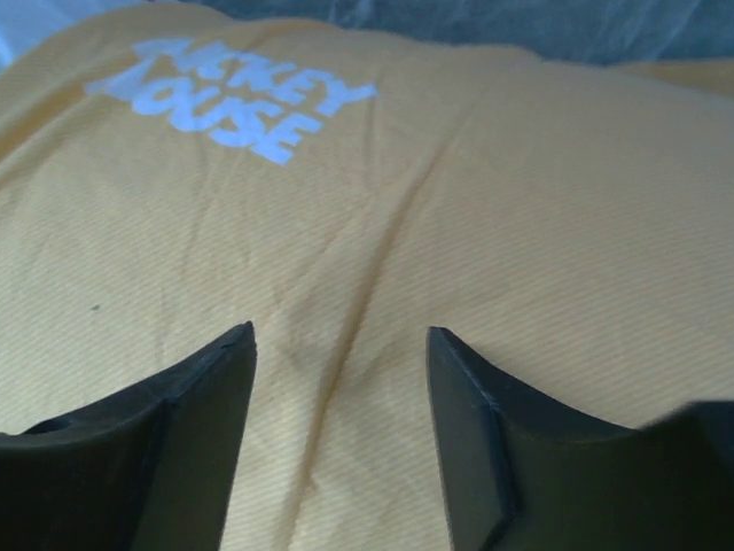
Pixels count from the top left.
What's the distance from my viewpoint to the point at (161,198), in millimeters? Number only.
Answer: 188
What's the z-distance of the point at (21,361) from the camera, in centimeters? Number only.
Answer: 18.4
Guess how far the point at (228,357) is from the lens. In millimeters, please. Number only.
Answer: 124
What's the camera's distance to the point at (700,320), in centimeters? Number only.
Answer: 17.2
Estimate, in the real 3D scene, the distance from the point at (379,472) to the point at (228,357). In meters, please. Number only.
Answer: 0.075
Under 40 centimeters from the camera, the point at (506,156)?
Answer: yes
